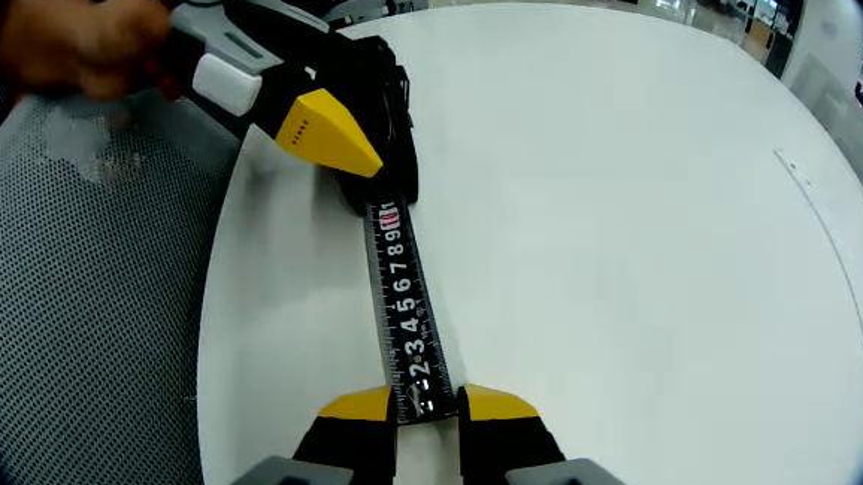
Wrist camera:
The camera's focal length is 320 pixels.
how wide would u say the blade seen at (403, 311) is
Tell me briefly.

The blade seen at (403, 311) is roughly 0.023 metres across.

